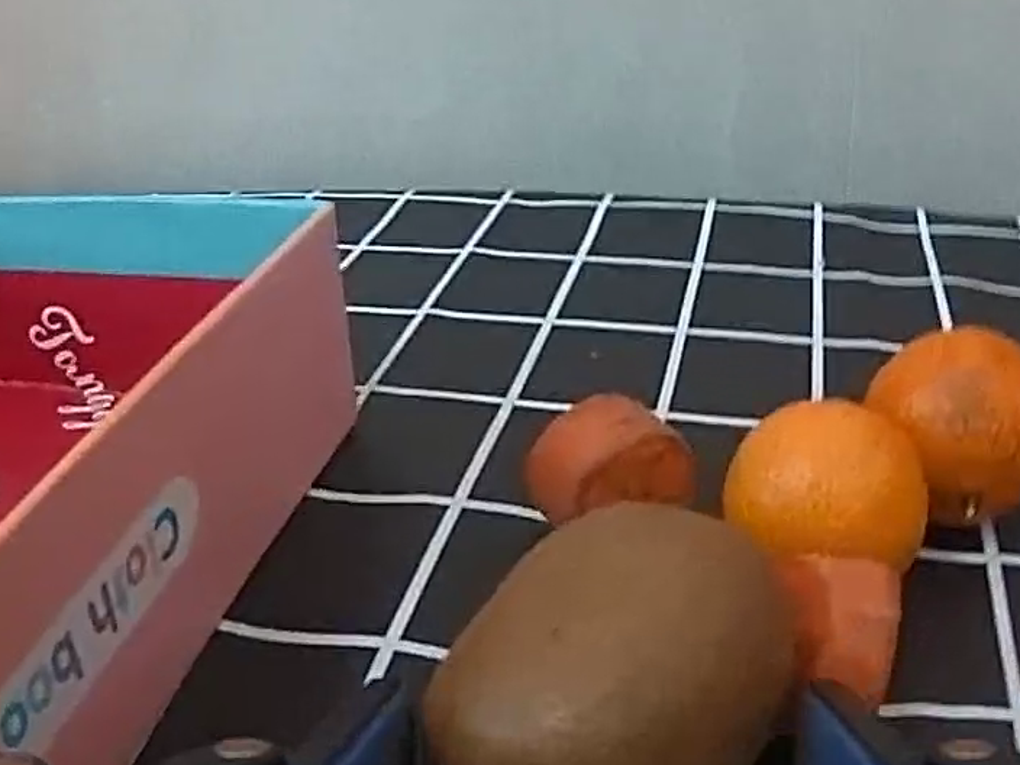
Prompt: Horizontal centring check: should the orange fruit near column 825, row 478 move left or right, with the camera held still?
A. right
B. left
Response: B

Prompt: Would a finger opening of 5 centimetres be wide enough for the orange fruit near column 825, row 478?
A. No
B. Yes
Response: B

